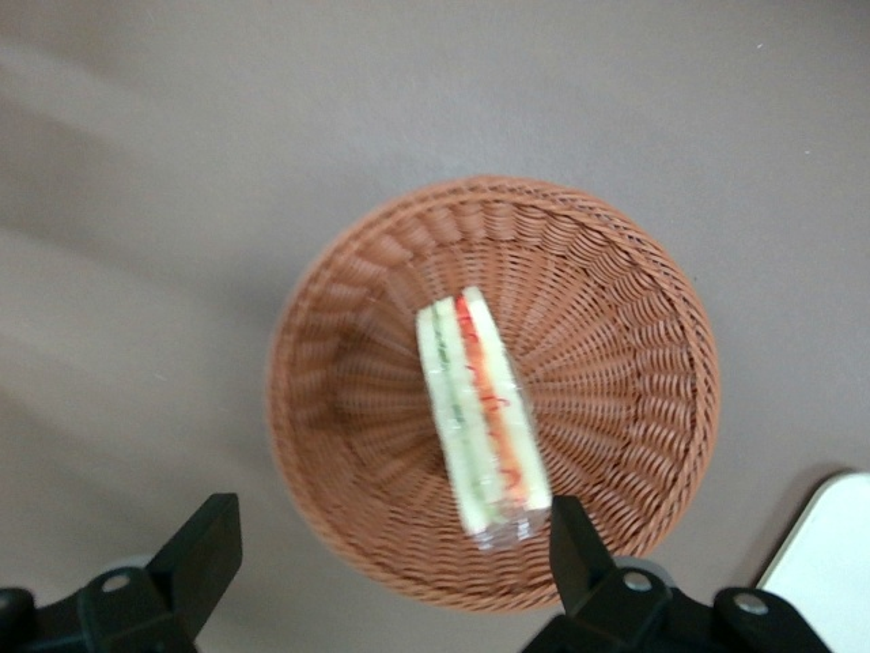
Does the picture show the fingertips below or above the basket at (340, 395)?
In the picture, the fingertips are below the basket at (340, 395).
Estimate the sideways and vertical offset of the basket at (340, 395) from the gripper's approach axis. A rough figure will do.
Move 6 cm to the left and 3 cm down.
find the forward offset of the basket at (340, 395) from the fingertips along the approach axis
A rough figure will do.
22 cm.
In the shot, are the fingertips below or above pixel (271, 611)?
In the shot, the fingertips are above pixel (271, 611).
